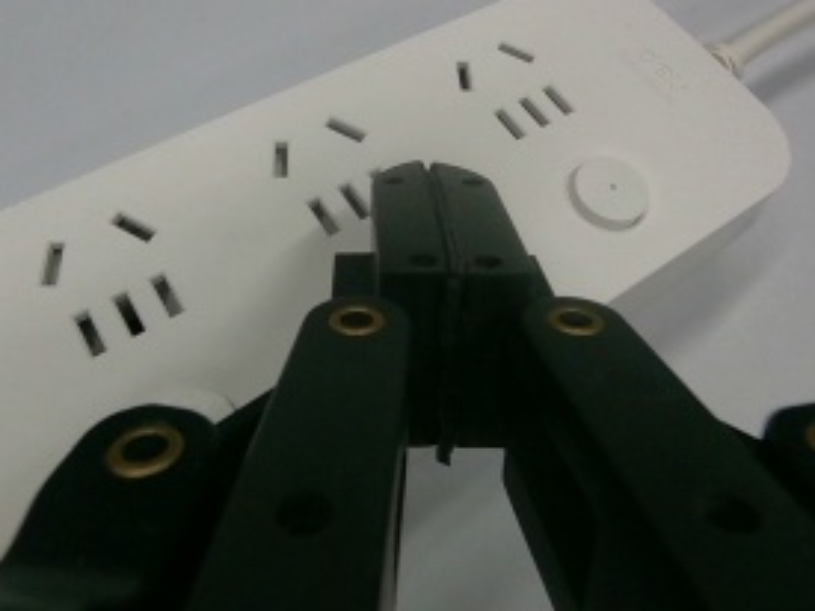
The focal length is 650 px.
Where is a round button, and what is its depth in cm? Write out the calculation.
Pixel: (606, 182)
Endpoints: (573, 194), (647, 194)
Size in pixels = 647 - 573 = 74 px
Real size ≈ 1.5 cm
Depth = focal length · real size / size in pixels = 650 · 1.5 / 74 = 13.2 cm
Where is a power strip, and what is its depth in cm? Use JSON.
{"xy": [114, 298], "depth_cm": 10.2}
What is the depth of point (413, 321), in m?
0.084
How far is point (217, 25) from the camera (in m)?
0.176
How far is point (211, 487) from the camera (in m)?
0.062
